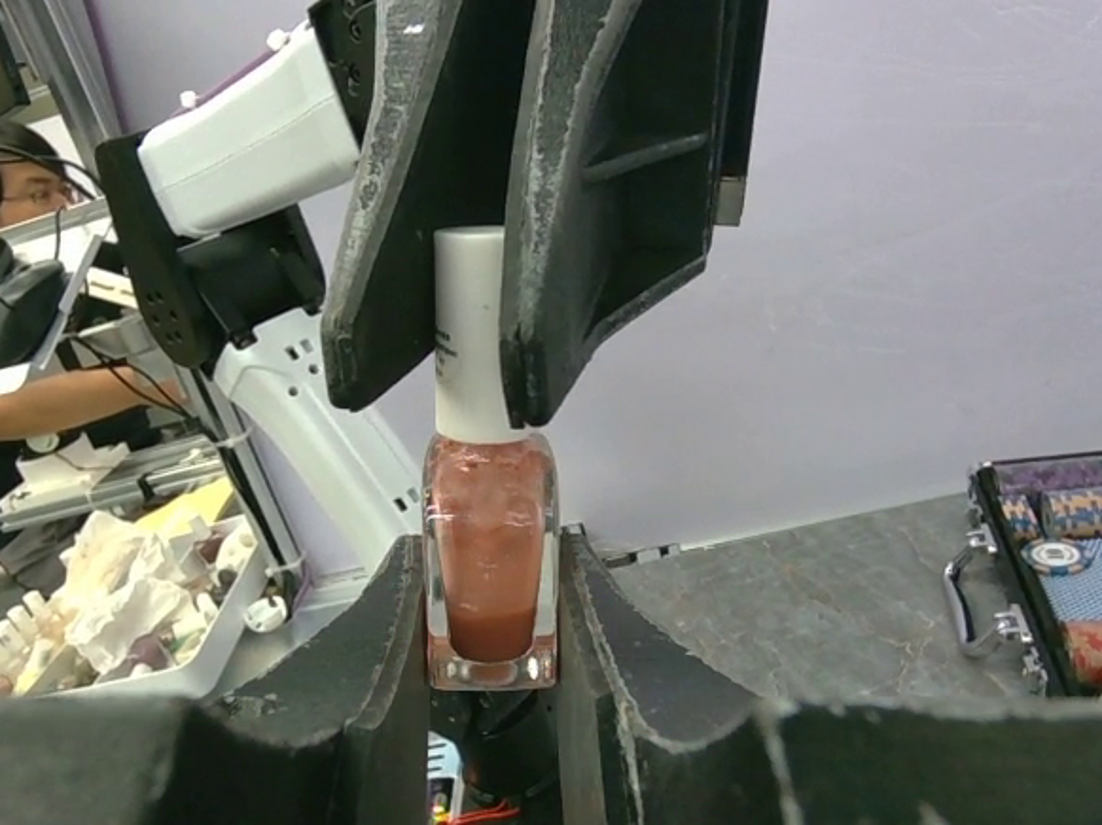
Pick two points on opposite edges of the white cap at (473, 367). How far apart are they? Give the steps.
Physical size ≈ 3.1 cm
Endpoints: (457, 230), (483, 444)
Size in the image = √((483 - 457)² + (444 - 230)²) = 216 px
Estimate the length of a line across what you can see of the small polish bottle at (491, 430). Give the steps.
Physical size ≈ 6.7 cm
Endpoints: (491, 228), (491, 689)
Size in the image = 689 - 228 = 461 px
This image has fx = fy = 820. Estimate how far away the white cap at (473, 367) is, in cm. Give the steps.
Distance from the camera = focal length × physical size / size in the image = 820 × 3.1 / 216 = 11.8 cm
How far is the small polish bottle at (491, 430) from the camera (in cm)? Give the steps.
Distance from the camera = focal length × physical size / size in the image = 820 × 6.7 / 461 = 11.9 cm
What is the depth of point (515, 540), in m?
0.119
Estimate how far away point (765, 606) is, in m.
0.626
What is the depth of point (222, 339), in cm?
44.8
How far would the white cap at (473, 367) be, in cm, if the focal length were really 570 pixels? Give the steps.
Distance from the camera = focal length × physical size / size in the image = 570 × 3.1 / 216 = 8.2 cm
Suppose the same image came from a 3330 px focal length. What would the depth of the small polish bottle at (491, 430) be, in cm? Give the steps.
Distance from the camera = focal length × physical size / size in the image = 3330 × 6.7 / 461 = 48.4 cm
